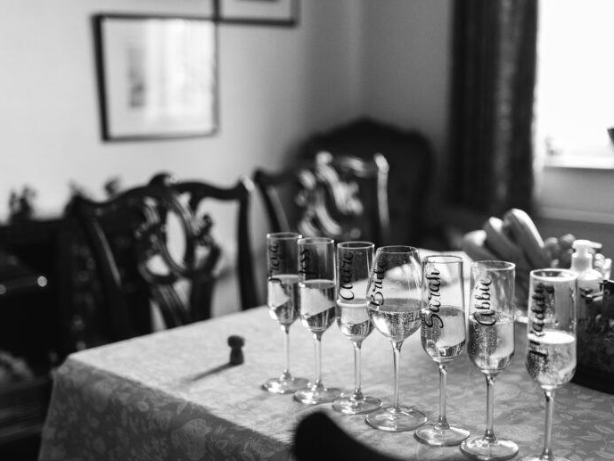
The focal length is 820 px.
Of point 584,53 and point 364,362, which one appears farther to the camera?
point 584,53

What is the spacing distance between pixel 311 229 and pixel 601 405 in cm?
114

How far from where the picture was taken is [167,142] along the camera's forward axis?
11.4 feet

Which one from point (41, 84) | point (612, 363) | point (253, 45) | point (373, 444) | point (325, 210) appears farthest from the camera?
point (253, 45)

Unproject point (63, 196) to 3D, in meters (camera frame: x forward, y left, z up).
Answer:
(3.17, 0.94, 0.13)

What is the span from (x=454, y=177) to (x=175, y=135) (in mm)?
1284

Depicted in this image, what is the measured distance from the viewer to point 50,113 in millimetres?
3101

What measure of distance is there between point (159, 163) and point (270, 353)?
222 cm

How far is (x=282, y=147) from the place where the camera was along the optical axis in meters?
3.98

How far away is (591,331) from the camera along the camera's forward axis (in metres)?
1.19

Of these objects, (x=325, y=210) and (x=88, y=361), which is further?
(x=325, y=210)

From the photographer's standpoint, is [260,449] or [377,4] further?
[377,4]

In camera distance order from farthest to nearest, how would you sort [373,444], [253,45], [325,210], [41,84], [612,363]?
[253,45]
[41,84]
[325,210]
[612,363]
[373,444]

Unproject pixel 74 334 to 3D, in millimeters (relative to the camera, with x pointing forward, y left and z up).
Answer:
(2844, 810, -363)

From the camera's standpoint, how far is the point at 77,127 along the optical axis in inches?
125

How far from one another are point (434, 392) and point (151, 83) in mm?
2526

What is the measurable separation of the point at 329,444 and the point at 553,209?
3228mm

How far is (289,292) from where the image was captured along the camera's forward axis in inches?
46.8

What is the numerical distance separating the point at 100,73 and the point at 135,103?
0.63 ft

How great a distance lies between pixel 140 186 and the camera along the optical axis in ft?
5.70

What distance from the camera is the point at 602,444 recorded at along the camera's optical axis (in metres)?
0.95

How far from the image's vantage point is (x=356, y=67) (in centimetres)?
428

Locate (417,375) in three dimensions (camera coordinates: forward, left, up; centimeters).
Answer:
(124, -17, -22)
